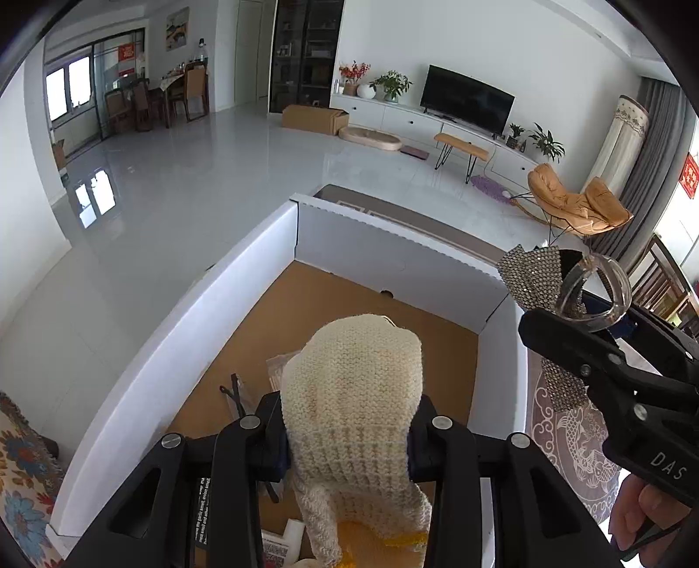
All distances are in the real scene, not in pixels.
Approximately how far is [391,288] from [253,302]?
18.3cm

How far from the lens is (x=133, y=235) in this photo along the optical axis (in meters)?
1.270

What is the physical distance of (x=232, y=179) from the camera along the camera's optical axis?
1691 millimetres

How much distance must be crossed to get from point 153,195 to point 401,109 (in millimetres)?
2368

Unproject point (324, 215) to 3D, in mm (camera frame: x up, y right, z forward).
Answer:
(109, -22, 320)

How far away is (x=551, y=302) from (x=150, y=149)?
3.535 metres

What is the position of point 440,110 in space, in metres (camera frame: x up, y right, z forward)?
(1.948, 0.993, 2.065)

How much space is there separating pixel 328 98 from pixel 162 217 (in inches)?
86.52

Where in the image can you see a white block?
(292, 533)

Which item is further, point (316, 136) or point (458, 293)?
point (316, 136)

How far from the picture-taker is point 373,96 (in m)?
2.185

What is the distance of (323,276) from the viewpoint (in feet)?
1.254

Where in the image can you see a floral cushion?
(22, 471)

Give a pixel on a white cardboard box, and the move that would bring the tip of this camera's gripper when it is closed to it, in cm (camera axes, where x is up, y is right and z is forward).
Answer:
[183,349], offset (-0.9, -15.1, 9.2)

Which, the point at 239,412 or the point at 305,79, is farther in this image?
the point at 305,79

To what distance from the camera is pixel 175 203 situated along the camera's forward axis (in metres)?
1.482

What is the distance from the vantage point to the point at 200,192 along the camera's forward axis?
5.152 feet

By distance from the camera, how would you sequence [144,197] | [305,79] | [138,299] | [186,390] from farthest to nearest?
[305,79] > [144,197] > [138,299] > [186,390]

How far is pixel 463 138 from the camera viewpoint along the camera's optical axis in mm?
2057

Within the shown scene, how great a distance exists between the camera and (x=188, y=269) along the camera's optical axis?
1.168 meters
